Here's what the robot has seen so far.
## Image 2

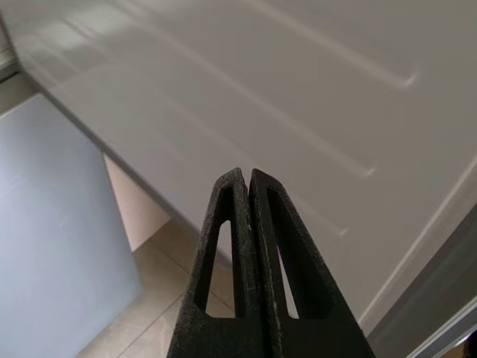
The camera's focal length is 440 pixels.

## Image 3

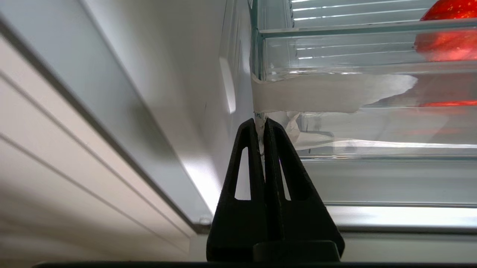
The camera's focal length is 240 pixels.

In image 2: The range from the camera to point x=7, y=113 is 0.596 meters.
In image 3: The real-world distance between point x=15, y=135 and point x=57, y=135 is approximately 0.031 meters.
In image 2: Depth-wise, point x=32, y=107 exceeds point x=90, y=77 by 0.155 meters.
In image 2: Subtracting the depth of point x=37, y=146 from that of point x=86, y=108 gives -0.138 meters.
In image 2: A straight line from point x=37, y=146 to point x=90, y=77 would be 0.252 meters long.
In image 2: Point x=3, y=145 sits 0.612 meters from the camera.
